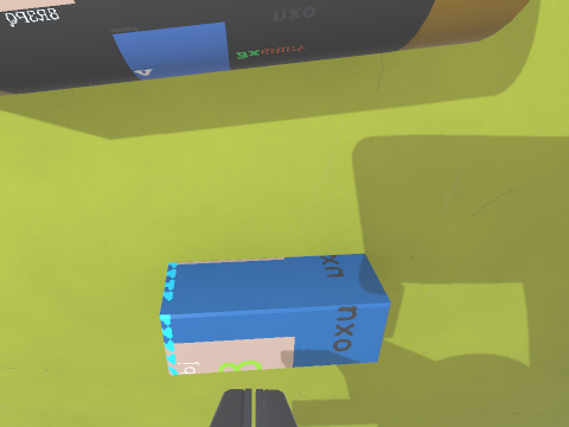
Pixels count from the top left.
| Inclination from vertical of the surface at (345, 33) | 42 degrees |
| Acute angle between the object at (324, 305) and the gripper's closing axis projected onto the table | 0 degrees |
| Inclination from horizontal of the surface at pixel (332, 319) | 0 degrees |
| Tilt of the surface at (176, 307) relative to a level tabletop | 90 degrees |
